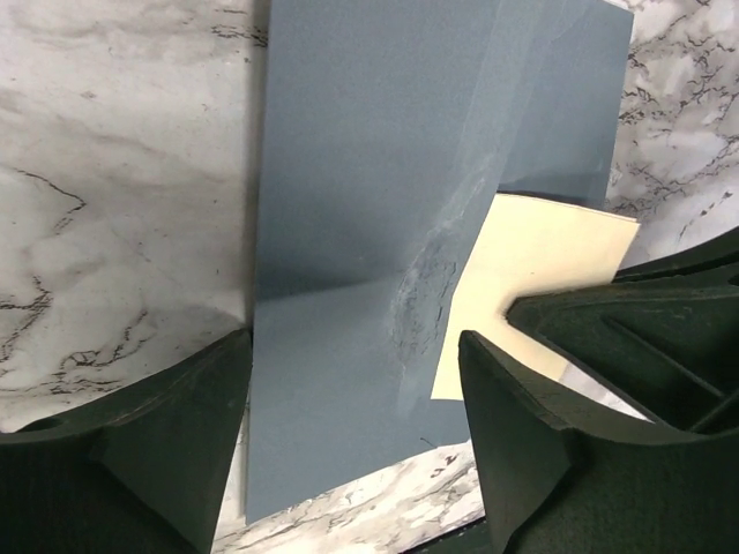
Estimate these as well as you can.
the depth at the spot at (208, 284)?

135 millimetres

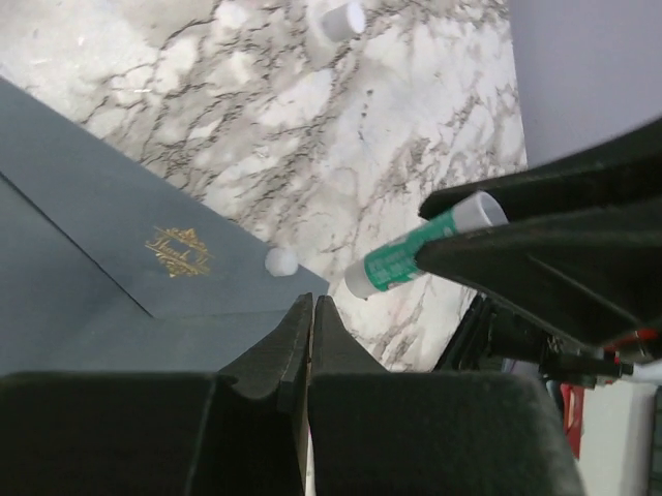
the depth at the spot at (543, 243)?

135 millimetres

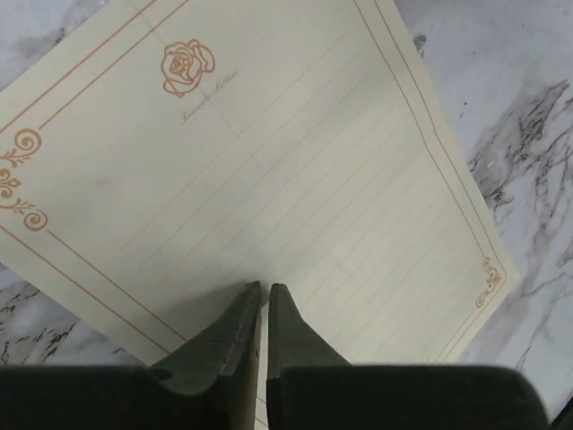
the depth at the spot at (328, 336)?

174 millimetres

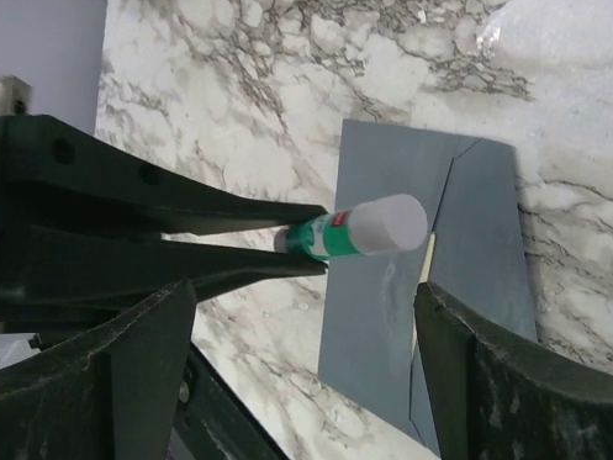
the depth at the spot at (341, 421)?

407 millimetres

